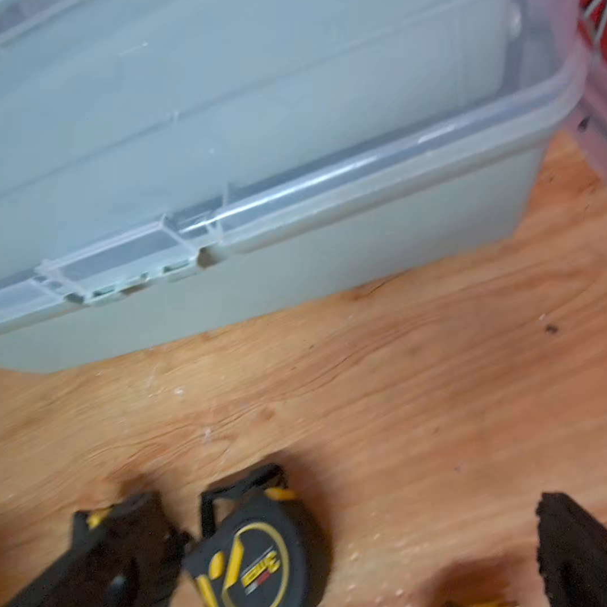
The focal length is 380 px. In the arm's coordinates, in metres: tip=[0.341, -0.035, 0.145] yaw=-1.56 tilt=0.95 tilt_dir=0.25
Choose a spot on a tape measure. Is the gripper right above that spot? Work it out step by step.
Tape measure: at (259, 561)
Where the gripper would land: (435, 506)
Error right in the image ≈ -0.085 m
Error up in the image ≈ -0.024 m
Image right, in the arm's axes = (cos(yaw), sin(yaw)) = (cos(-1.56), sin(-1.56)) = (0.011, -1.000)
Image up, in the arm's axes = (-sin(yaw), cos(yaw)) = (1.000, 0.011)
Move = error right · image right + error up · image up = -0.085 · (0.011, -1.000) + (-0.024) · (1.000, 0.011) = (-0.025, 0.085) m
New position = tip + move = (0.341, -0.035) + (-0.025, 0.085) = (0.316, 0.050) m
Length of the move = √((-0.025)² + 0.085²) = 0.089 m
Lined up (within 0.02 m)? 0.089 ≥ 0.02, so no
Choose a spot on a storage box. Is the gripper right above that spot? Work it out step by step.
Storage box: at (266, 135)
Where the gripper would land: (435, 506)
Error right in the image ≈ -0.043 m
Error up in the image ≈ 0.136 m
Image right, in the arm's axes = (cos(yaw), sin(yaw)) = (cos(-1.56), sin(-1.56)) = (0.011, -1.000)
Image up, in the arm's axes = (-sin(yaw), cos(yaw)) = (1.000, 0.011)
Move = error right · image right + error up · image up = -0.043 · (0.011, -1.000) + 0.136 · (1.000, 0.011) = (0.136, 0.044) m
New position = tip + move = (0.341, -0.035) + (0.136, 0.044) = (0.477, 0.009) m
Length of the move = √(0.136² + 0.044²) = 0.143 m
Lined up (within 0.02 m)? 0.143 ≥ 0.02, so no
